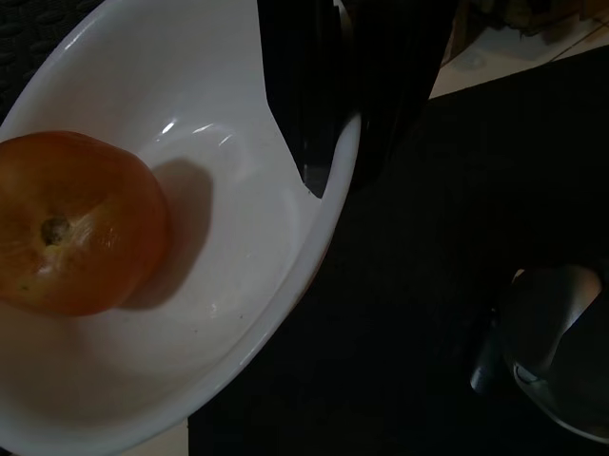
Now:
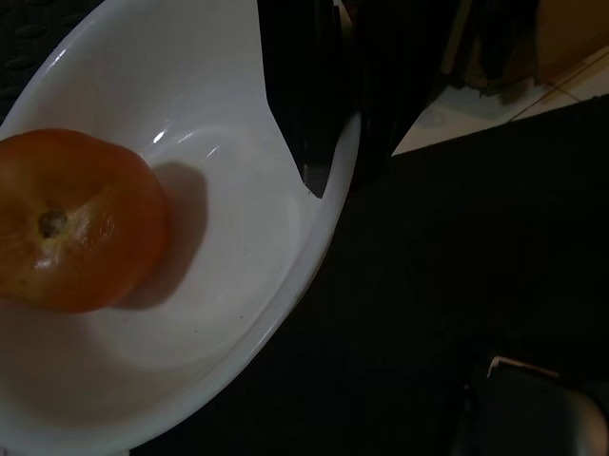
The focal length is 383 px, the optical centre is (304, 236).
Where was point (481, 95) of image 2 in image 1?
[522, 35]
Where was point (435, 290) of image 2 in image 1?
[466, 226]
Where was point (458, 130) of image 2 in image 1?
[495, 72]
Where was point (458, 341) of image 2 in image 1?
[486, 273]
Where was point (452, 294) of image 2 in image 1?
[483, 229]
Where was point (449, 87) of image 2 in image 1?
[488, 28]
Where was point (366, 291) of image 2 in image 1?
[400, 227]
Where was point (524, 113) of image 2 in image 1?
[566, 52]
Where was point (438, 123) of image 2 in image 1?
[475, 66]
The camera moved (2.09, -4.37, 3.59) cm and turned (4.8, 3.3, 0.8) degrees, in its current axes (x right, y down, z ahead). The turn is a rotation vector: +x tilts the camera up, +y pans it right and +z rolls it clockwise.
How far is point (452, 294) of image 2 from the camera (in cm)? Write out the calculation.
In image 1: (483, 229)
Lens distortion: small
Without the rotation = (483, 229) rotated by (-4.8, -3.3, -0.8) degrees = (457, 259)
Disparity in y = 259 − 294 = -35 px
Pixels from centre = 259 − 236 = 23 px
Depth = (focal length × move down − pixels from centre × move ahead) / disparity = (383 × (-4.37) − 23 × 3.59) / (-35) = (-1673.71 − 82.57) / (-35) = -1756.28 / (-35) = 50.2 cm
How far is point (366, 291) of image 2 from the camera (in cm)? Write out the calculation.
In image 1: (400, 227)
Lens distortion: small
Without the rotation = (400, 227) rotated by (-4.8, -3.3, -0.8) degrees = (377, 258)
Disparity in y = 258 − 291 = -33 px
Pixels from centre = 258 − 236 = 22 px
Depth = (focal length × move down − pixels from centre × move ahead) / disparity = (383 × (-4.37) − 22 × 3.59) / (-33) = (-1673.71 − 78.98) / (-33) = -1752.69 / (-33) = 53.1 cm
